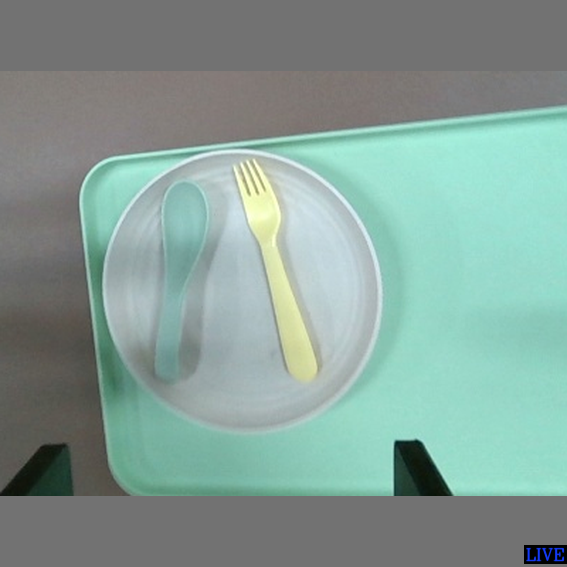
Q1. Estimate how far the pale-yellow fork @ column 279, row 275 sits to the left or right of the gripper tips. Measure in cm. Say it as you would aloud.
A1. two centimetres right

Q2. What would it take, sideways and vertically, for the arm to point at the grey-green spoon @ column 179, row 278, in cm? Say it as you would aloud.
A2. five centimetres left; one centimetre up

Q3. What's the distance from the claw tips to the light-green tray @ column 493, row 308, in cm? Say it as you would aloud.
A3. twenty-seven centimetres

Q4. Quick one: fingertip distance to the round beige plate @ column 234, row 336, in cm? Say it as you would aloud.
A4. twenty-five centimetres

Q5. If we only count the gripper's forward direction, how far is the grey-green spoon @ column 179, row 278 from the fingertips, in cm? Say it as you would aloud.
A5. twenty-three centimetres

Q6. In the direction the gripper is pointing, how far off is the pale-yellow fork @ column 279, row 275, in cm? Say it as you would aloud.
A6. twenty-three centimetres

